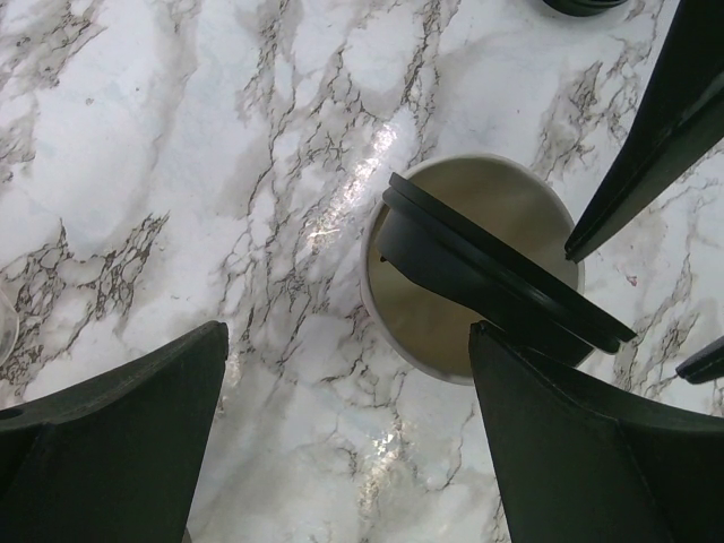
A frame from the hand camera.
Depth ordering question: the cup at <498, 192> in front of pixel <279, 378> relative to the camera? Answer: yes
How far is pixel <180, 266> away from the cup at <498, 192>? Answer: 18.2 centimeters
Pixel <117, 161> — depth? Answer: Looks like 25.8 centimeters.
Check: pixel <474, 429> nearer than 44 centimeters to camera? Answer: yes
